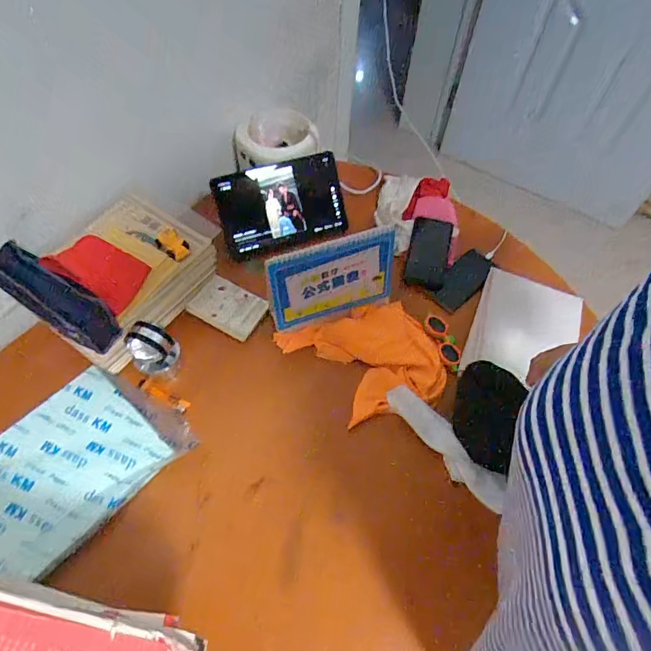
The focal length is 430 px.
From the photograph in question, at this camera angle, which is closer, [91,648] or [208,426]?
[91,648]

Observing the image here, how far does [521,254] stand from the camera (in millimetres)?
863

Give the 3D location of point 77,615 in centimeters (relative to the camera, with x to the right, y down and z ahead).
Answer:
(-19.3, 22.6, 33.8)

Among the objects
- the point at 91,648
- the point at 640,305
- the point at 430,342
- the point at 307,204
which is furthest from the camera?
the point at 307,204

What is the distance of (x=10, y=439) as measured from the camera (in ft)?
2.045

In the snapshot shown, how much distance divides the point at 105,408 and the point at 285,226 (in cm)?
44.4

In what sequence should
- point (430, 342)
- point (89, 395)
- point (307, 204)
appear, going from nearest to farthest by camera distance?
point (89, 395), point (430, 342), point (307, 204)

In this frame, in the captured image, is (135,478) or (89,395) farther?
(89,395)

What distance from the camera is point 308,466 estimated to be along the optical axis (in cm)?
65.5

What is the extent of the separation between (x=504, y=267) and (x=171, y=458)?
0.700 meters

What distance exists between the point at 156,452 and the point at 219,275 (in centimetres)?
32.6

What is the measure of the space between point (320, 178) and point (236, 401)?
0.443 metres

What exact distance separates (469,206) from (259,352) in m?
0.541

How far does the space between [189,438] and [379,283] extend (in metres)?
0.391

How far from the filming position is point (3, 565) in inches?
21.29

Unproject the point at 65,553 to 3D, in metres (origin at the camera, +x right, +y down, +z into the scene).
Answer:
(-0.324, 0.285, 0.541)

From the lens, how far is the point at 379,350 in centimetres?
72.8

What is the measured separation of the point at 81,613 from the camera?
0.340 m

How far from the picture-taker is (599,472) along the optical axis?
232 mm

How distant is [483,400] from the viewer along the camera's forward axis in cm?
66.1

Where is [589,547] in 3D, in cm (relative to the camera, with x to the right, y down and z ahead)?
(13.8, 11.6, 22.8)

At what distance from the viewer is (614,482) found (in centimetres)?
22.3

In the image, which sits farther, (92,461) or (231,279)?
(231,279)
